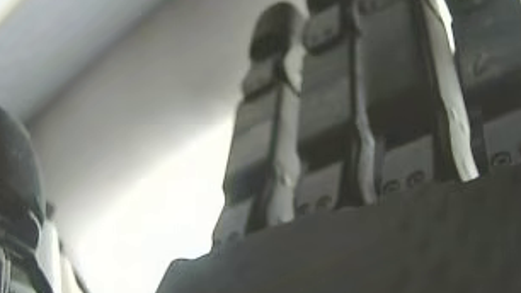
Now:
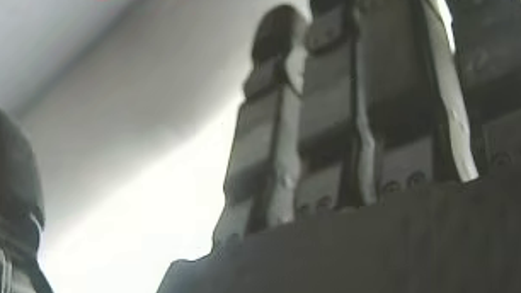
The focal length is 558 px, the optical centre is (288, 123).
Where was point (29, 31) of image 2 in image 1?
out of view
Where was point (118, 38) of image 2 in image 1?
[173, 8]
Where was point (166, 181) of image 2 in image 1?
[214, 150]
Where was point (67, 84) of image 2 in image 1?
[122, 52]
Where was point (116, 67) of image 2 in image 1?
[170, 37]
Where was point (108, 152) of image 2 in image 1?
[159, 120]
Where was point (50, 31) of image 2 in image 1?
out of view
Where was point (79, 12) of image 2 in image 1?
out of view
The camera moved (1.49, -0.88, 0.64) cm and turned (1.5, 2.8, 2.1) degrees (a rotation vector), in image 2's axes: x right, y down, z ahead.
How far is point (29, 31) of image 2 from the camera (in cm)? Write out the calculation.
In image 1: out of view, so can't triangulate
Depth ~ 31.7 cm
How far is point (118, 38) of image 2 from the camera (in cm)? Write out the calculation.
In image 1: (173, 8)
Lens distortion: small
Without the rotation = (173, 8) rotated by (-1.5, -2.8, -2.1) degrees = (141, 27)
Parallax in x = 141 - 118 = 23 px
Pixels from centre = 141 - 288 = -147 px
Depth = (focal length * move right - pixels from centre * move ahead) / parallax = (558 * 1.49 - (-147) * 0.64) / 23 = (831.42 - (-94.08)) / 23 = 925.5 / 23 = 40.2 cm
